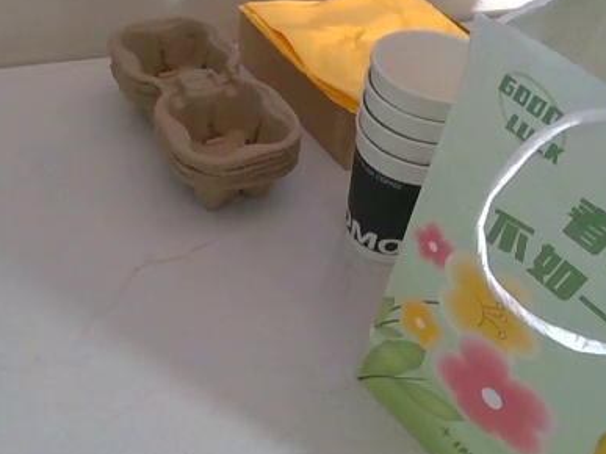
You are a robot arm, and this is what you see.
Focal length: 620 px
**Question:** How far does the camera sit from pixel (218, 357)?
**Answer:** 41.0 centimeters.

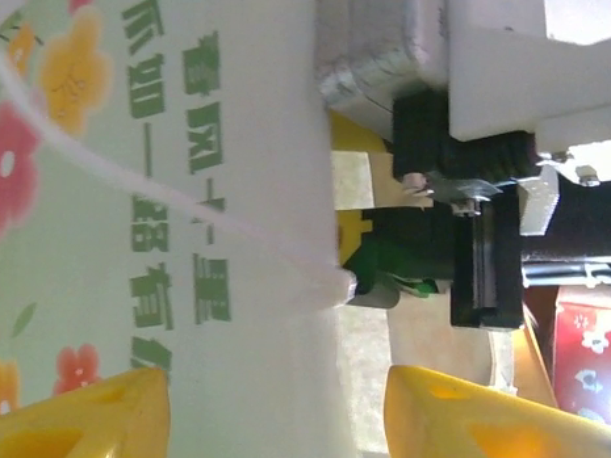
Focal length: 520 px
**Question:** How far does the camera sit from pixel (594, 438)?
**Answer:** 6.9 centimeters.

